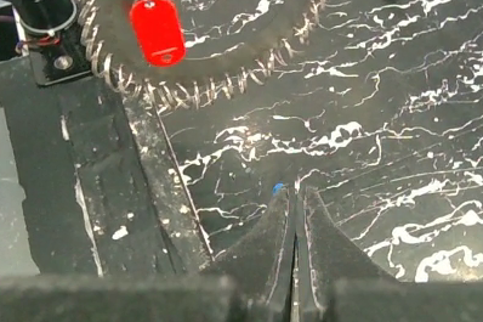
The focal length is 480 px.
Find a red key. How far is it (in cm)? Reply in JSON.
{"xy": [154, 21], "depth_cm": 22.7}
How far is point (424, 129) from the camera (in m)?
0.544
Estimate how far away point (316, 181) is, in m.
0.502
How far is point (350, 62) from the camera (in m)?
0.589
